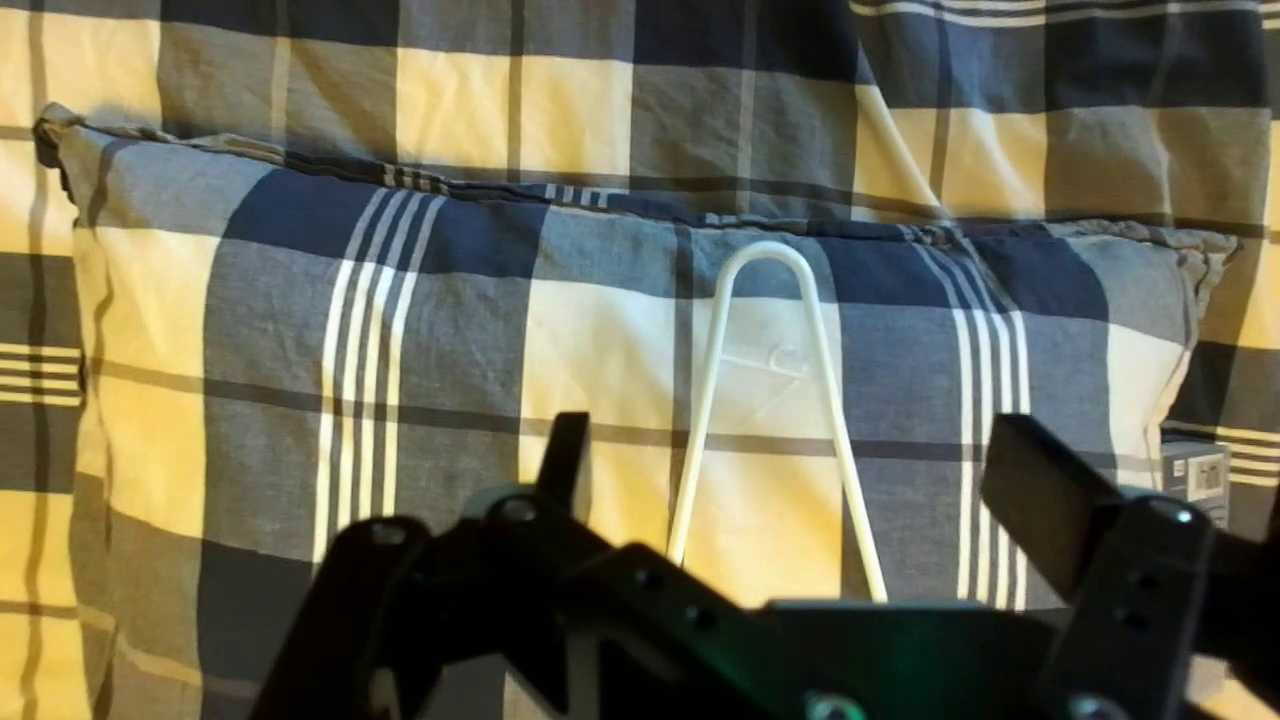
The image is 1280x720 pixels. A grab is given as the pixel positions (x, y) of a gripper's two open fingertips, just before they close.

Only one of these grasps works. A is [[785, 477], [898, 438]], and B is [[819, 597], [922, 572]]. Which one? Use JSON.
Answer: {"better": "A", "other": "misses"}

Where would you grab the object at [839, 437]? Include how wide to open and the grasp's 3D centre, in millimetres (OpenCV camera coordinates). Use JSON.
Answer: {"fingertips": [[813, 472], [873, 457]], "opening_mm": 29, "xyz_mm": [92, 48, 341]}

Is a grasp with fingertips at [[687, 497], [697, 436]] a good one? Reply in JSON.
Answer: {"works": false, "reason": "too_narrow"}

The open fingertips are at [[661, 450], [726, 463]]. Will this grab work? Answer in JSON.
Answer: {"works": true}

